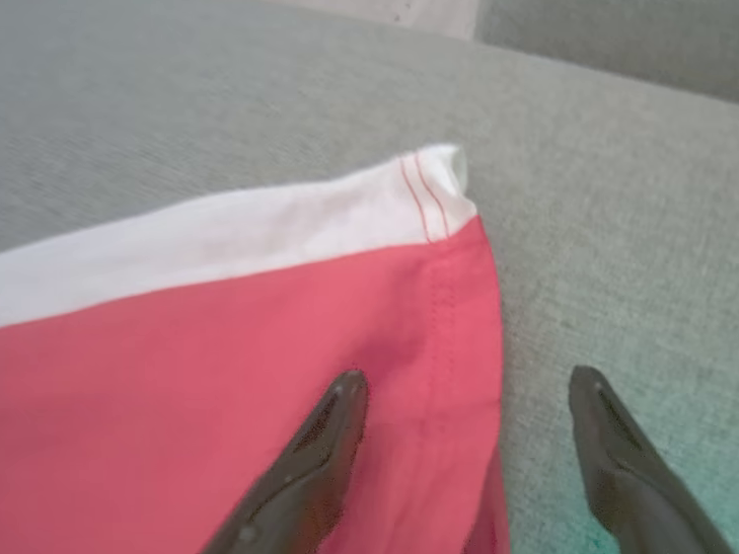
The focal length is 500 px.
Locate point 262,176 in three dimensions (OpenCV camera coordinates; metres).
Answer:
(-0.034, -0.032, 0.180)

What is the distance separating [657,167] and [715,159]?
1.7cm

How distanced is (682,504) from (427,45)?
0.612 feet

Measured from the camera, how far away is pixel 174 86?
226mm

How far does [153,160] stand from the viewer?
0.202m

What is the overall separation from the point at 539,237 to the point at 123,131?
6.59 inches

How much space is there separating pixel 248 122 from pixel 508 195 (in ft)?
0.336

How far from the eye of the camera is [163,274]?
0.149 meters

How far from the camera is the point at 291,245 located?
0.143 meters

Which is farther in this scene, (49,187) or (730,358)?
(49,187)

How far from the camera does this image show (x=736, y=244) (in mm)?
118

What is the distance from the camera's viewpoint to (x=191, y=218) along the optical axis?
0.156 meters

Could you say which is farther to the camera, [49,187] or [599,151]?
[49,187]

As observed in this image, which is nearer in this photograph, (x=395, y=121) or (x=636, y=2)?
(x=395, y=121)

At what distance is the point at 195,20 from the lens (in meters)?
0.257

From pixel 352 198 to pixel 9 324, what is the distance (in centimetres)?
9.8

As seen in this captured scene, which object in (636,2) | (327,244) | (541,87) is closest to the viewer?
(327,244)

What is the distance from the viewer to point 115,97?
23.4 centimetres

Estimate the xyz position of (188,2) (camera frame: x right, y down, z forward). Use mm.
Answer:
(-84, -129, 271)

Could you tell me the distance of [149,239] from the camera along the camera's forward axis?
0.515 ft

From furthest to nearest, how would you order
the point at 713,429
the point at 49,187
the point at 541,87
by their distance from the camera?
1. the point at 49,187
2. the point at 541,87
3. the point at 713,429

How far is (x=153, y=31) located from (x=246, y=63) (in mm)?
66

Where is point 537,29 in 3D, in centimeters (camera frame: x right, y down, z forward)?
(10.1, -14.8, 30.7)
